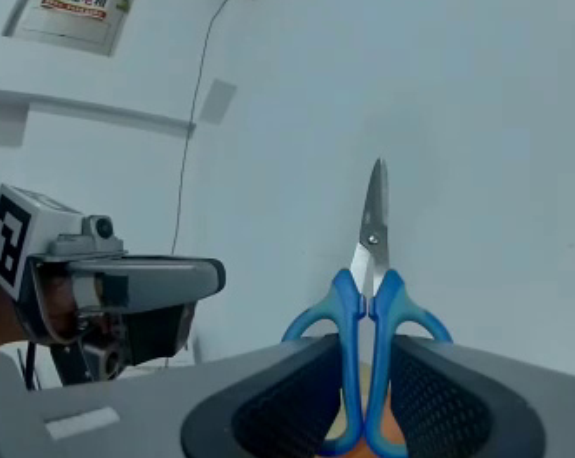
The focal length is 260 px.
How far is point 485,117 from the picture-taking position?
0.339m

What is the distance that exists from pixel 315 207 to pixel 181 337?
0.503 meters

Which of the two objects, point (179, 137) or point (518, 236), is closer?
point (518, 236)

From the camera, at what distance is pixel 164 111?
3.323ft

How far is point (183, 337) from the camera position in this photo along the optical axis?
0.748ft

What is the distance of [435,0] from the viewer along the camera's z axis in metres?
0.388

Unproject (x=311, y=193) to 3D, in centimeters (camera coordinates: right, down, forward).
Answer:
(6.2, -9.3, 68.6)

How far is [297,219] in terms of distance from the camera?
2.398 feet

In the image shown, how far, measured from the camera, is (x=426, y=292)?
44.1cm

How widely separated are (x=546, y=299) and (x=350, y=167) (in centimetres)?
47.9

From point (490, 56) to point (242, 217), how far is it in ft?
2.821

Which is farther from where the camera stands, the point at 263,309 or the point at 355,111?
the point at 263,309

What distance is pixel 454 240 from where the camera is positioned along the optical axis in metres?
0.396

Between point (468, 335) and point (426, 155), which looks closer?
point (468, 335)

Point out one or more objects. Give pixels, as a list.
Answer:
- blue-handled steel scissors [367,294]

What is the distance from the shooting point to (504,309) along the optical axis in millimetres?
325

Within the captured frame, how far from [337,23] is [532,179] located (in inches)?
25.99

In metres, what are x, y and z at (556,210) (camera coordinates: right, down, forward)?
(0.394, -0.022, 0.257)
